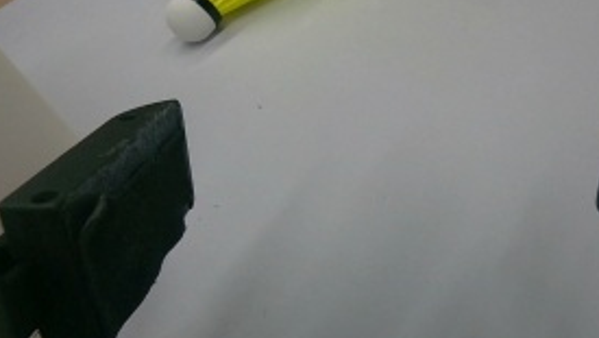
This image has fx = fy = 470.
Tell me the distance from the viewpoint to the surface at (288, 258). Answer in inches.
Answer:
Depth: 6.5 in.
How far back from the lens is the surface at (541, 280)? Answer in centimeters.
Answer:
Its depth is about 13.2 cm.
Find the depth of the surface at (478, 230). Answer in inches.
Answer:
I'd say 5.8 in.
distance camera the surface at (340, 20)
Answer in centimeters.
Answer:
Depth: 24.9 cm.
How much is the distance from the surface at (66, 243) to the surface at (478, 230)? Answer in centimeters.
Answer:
I get 11.9 cm.
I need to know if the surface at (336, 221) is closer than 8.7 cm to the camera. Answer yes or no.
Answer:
no
